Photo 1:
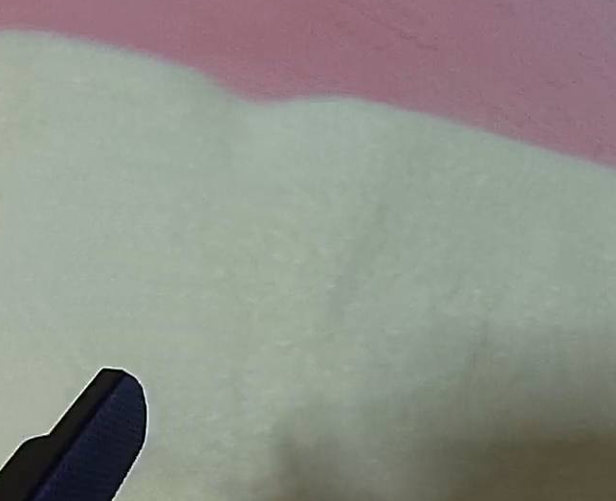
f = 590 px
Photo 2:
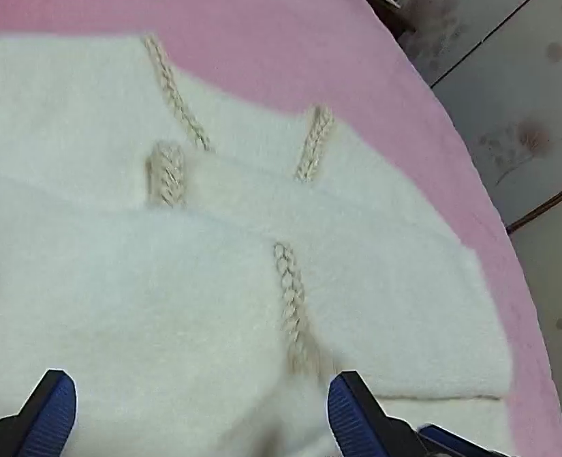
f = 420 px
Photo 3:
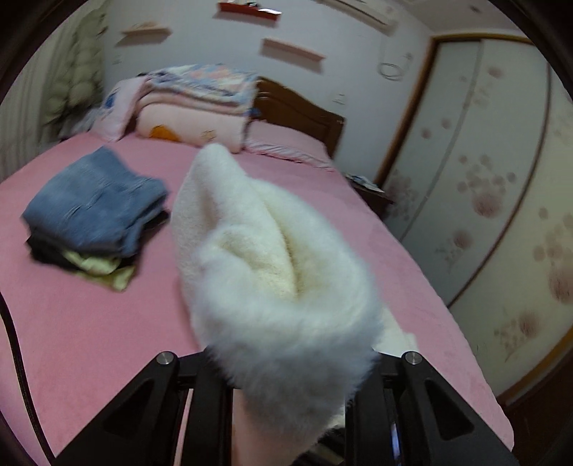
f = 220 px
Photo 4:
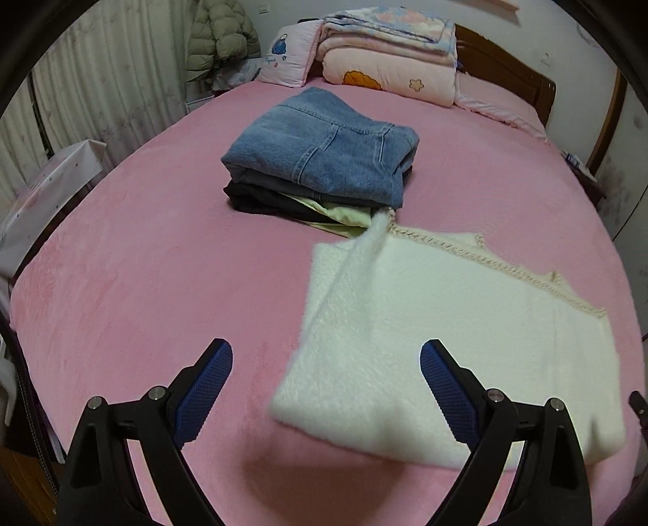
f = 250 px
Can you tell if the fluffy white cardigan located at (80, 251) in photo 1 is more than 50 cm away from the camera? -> No
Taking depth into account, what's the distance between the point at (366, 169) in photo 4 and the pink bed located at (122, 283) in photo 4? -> About 41.9 cm apart.
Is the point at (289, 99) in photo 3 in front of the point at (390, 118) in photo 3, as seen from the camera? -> Yes
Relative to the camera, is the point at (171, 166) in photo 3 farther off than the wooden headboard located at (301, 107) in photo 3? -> No
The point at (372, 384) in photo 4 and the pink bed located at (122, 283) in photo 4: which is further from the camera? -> It's the pink bed located at (122, 283) in photo 4.
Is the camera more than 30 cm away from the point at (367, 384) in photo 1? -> No
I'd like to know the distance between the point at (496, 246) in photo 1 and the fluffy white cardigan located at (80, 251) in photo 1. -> Roughly 17.4 cm in a straight line.
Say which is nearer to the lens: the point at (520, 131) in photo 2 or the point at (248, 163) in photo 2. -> The point at (248, 163) in photo 2 is the nearer one.
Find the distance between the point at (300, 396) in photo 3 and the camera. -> 6.1 cm from the camera.
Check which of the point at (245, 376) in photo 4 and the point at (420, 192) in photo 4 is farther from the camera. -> The farther one is the point at (420, 192) in photo 4.
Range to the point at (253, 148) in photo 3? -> The camera is 127.6 cm from the point at (253, 148) in photo 3.
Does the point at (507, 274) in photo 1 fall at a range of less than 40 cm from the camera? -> Yes
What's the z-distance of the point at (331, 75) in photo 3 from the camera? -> Maybe 141.6 cm.
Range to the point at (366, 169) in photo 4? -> The camera is 33.7 cm from the point at (366, 169) in photo 4.
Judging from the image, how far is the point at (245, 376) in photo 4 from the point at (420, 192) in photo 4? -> roughly 41.9 cm
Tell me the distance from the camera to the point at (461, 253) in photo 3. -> The depth is 104.3 cm.
